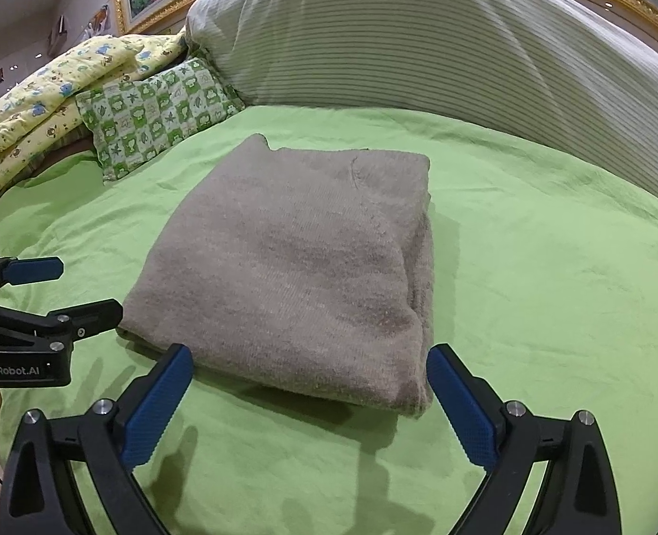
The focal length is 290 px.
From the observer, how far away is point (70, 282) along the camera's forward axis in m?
0.25

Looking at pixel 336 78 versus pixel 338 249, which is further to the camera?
pixel 336 78

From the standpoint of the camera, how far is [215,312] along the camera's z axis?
17.4cm

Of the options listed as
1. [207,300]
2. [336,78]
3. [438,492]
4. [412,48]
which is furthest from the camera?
[336,78]

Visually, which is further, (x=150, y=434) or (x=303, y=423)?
(x=303, y=423)

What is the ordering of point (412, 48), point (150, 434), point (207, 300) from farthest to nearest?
point (412, 48) → point (207, 300) → point (150, 434)

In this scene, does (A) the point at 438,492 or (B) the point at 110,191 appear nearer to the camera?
(A) the point at 438,492

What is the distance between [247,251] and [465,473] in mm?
203

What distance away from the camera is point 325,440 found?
152mm

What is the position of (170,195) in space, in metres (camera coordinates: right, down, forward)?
(-0.238, -0.110, 0.388)

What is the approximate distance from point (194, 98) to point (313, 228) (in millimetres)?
554

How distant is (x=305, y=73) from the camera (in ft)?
1.50

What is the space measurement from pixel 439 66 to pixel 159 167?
0.51 metres

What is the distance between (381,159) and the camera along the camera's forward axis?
275mm

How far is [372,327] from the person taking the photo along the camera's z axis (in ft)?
0.52

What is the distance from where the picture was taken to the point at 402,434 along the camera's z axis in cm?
15.2

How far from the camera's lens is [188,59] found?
54.5cm

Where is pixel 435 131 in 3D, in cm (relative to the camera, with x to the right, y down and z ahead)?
(16.7, -20.9, 39.8)

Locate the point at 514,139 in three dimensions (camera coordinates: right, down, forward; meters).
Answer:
(0.276, -0.186, 0.339)

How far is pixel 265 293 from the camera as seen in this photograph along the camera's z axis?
0.18 meters

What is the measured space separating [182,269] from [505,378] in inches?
9.61

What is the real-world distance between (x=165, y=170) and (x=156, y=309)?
0.37 m

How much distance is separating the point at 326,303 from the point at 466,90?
390 millimetres
